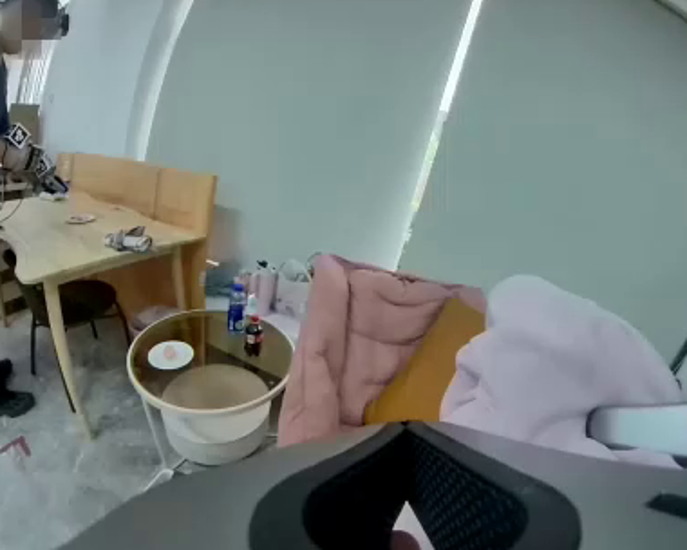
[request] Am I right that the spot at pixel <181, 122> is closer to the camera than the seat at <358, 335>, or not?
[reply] No
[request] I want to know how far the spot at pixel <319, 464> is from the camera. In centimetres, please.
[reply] The camera sees the spot at pixel <319, 464> at a depth of 7.3 cm.
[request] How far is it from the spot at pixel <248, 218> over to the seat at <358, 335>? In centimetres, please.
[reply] The actual distance between the spot at pixel <248, 218> and the seat at <358, 335> is close to 94.3 cm.
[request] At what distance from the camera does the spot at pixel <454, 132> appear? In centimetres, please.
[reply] The spot at pixel <454, 132> lies at roughly 102.7 cm from the camera.
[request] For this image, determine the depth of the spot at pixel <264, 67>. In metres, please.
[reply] The spot at pixel <264, 67> appears at a camera distance of 1.244 m.
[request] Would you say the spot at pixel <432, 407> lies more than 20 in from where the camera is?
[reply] Yes
